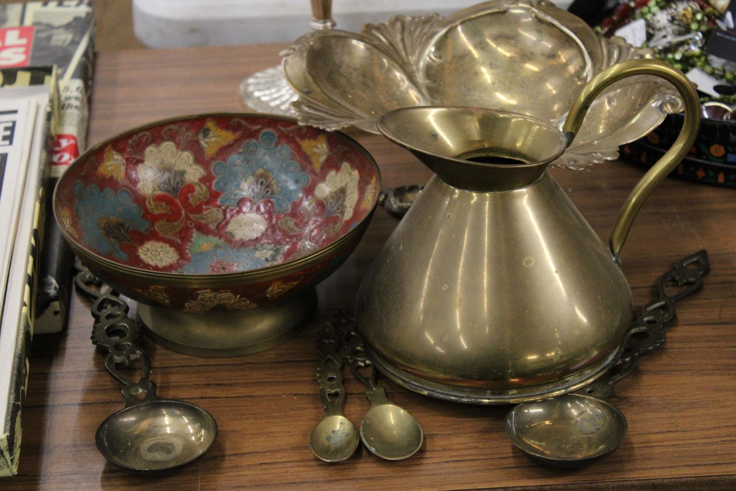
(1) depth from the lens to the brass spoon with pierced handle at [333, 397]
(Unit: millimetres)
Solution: 634 mm.
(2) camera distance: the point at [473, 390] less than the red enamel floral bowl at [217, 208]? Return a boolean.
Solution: True
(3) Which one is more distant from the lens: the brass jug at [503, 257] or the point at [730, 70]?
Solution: The point at [730, 70].
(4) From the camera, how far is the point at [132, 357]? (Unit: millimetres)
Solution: 656 mm.
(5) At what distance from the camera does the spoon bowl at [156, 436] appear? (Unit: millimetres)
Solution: 602 mm.
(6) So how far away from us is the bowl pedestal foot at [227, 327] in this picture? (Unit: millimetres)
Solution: 660 mm.
